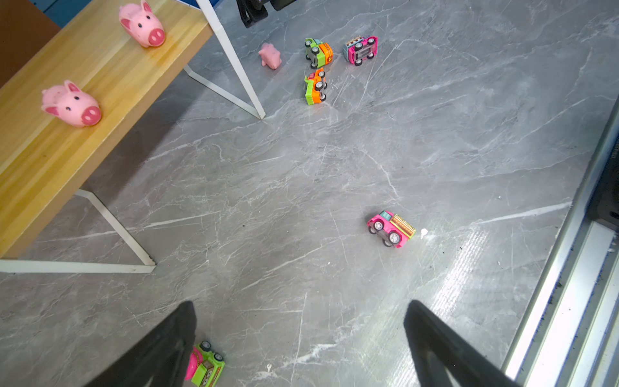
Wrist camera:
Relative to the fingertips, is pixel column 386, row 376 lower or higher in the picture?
Pixel column 386, row 376 is lower in the picture.
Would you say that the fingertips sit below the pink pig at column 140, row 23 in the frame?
Yes.
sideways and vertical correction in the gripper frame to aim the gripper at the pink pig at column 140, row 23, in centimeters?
The alignment correction needed for the pink pig at column 140, row 23 in the gripper's own frame is 15.1 cm to the left and 12.8 cm up.
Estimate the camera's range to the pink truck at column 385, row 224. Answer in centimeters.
Seen from the camera, the pink truck at column 385, row 224 lies at a depth of 26.5 cm.
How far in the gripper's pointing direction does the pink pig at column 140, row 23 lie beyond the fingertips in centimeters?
The along-axis distance from the fingertips to the pink pig at column 140, row 23 works out to 19.4 cm.
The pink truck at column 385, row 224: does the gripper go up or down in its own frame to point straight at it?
For pointing at the pink truck at column 385, row 224, the required vertical shift in the gripper's frame is down.
